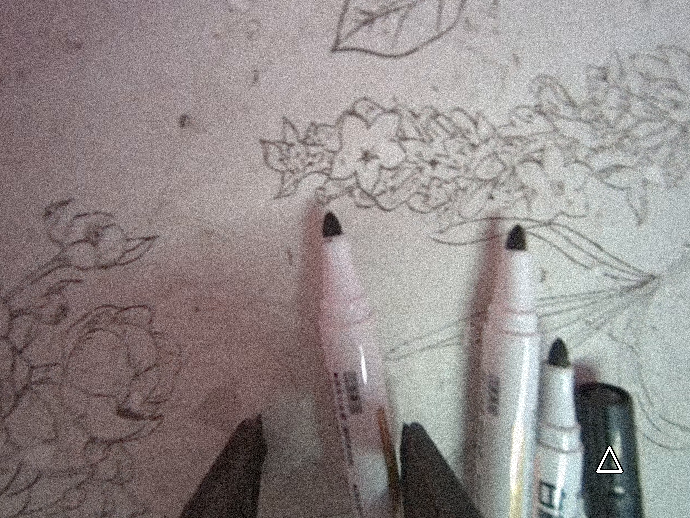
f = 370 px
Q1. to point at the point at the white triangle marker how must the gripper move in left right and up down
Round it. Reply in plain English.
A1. Relative to where the gripper currently aims, the point at the white triangle marker lies 8 cm right and 1 cm down.

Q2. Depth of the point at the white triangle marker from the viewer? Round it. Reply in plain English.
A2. Looking through the camera, the point at the white triangle marker is about 10 cm away.

